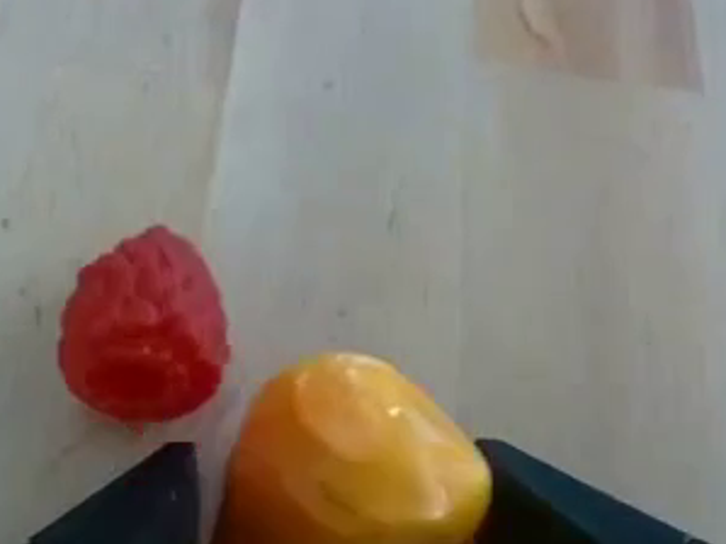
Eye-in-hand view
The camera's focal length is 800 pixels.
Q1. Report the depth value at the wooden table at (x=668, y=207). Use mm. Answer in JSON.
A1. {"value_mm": 136}

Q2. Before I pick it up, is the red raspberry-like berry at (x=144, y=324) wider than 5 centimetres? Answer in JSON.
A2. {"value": false}

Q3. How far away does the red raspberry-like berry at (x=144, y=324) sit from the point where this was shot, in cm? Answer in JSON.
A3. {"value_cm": 9.8}

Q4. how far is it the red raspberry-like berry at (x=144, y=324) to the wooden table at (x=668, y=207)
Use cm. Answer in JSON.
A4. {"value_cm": 9.4}

